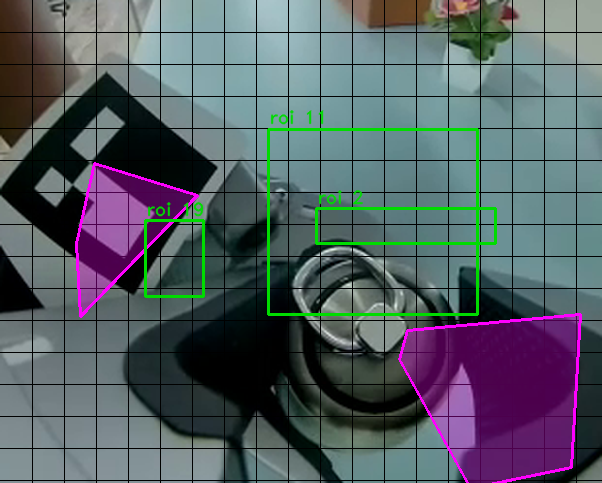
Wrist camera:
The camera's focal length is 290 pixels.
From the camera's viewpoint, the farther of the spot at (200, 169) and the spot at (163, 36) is the spot at (163, 36).
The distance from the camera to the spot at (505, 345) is 6.7 centimeters.
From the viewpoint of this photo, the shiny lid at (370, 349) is 9.2 centimeters away.
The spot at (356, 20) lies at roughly 44.6 centimeters from the camera.
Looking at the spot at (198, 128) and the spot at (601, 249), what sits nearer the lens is the spot at (198, 128).
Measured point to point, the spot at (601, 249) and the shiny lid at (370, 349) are 28.1 centimeters apart.
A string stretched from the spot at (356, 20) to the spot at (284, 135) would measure 35.1 centimeters.
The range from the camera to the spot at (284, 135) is 30.7 centimeters.
